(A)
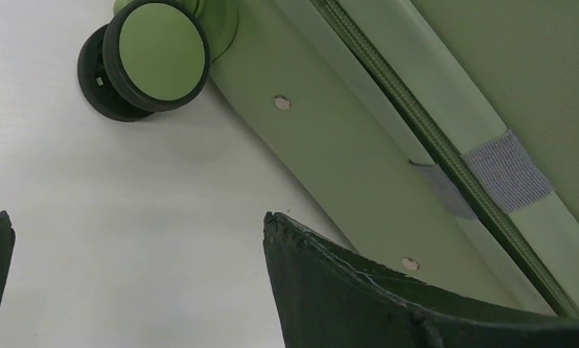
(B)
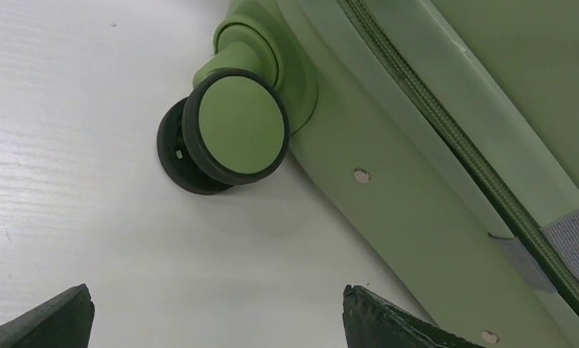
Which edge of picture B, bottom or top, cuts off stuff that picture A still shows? bottom
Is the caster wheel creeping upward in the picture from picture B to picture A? yes
